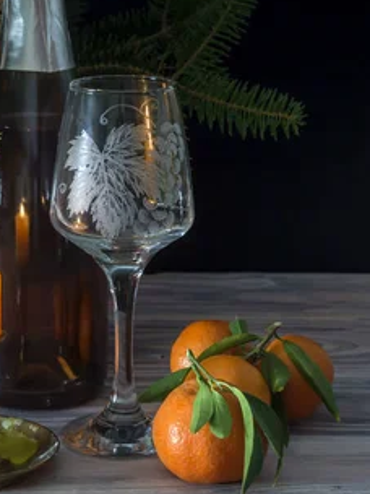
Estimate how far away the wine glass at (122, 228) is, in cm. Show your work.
Opposite edges: (122, 74), (122, 456)
Real size ≈ 25.1 cm
Apparent size = 456 − 74 = 382 px
Focal length ≈ 1160 px
Distance from the camera = focal length × real size ÷ apparent size = 1160 × 25.1 ÷ 382 = 76.2 cm
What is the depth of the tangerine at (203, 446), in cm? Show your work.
Opposite edges: (212, 356), (212, 484)
Real size ≈ 8.2 cm
Apparent size = 484 − 356 = 128 px
Distance from the camera = focal length × real size ÷ apparent size = 1160 × 8.2 ÷ 128 = 74.3 cm
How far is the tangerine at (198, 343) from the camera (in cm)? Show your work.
Opposite edges: (169, 362), (228, 321)
Real size ≈ 5.4 cm
Apparent size = √((228 − 169)² + (362 − 321)²) = 72 px
Distance from the camera = focal length × real size ÷ apparent size = 1160 × 5.4 ÷ 72 = 87.0 cm
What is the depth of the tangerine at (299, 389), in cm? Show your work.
Opposite edges: (285, 334), (307, 420)
Real size ≈ 6.4 cm
Apparent size = √((307 − 285)² + (420 − 334)²) = 89 px
Distance from the camera = focal length × real size ÷ apparent size = 1160 × 6.4 ÷ 89 = 83.4 cm
